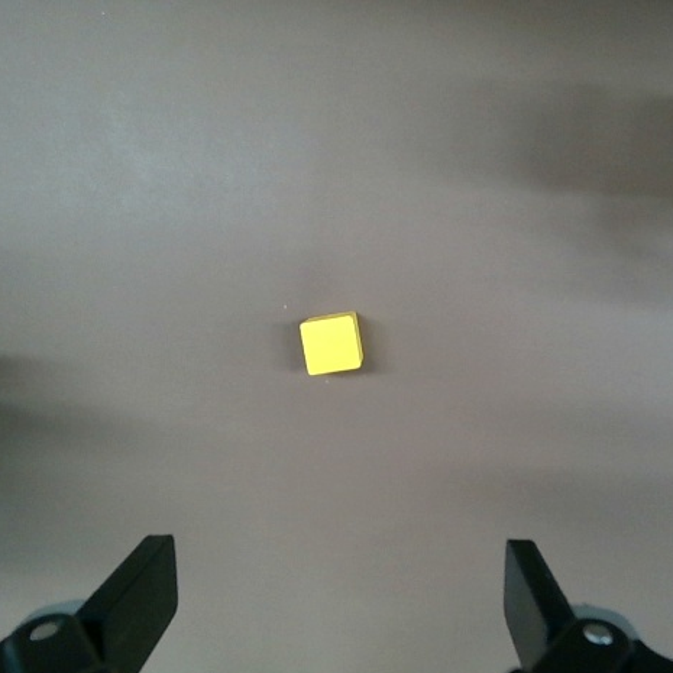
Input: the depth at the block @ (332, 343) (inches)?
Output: Close to 20.2 in.
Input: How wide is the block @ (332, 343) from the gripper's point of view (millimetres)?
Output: Maybe 56 mm.
